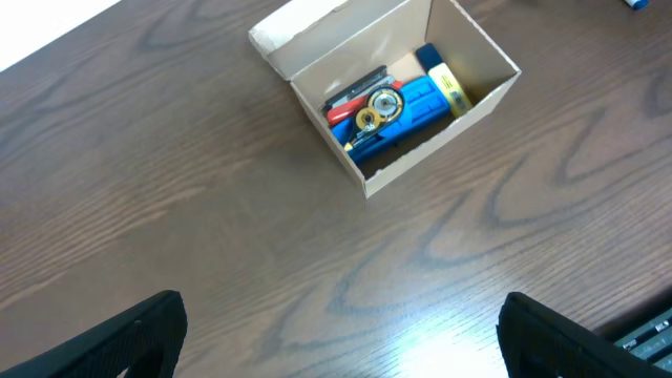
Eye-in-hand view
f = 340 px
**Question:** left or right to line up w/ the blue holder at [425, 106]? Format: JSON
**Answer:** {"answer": "right"}

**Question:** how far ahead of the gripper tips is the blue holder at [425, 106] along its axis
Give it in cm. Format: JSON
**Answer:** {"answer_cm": 34.4}

